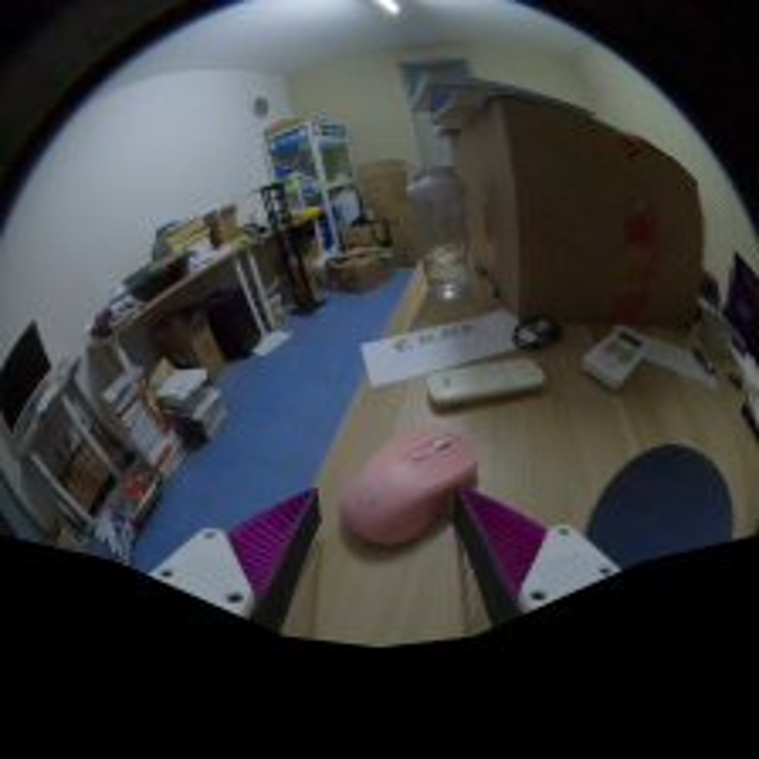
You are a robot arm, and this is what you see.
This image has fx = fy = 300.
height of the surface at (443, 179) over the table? 19.6 centimeters
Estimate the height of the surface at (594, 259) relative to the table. 9.9 centimeters
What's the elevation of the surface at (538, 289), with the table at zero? 5.2 centimeters
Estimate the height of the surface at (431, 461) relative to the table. 4.0 centimeters
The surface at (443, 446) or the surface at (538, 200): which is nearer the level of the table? the surface at (443, 446)
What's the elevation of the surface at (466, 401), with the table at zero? 0.0 centimeters
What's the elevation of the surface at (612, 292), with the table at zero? 5.2 centimeters
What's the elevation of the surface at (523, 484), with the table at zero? 0.0 centimeters
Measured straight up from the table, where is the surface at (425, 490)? 3.8 centimeters
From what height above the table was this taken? 20.2 centimeters
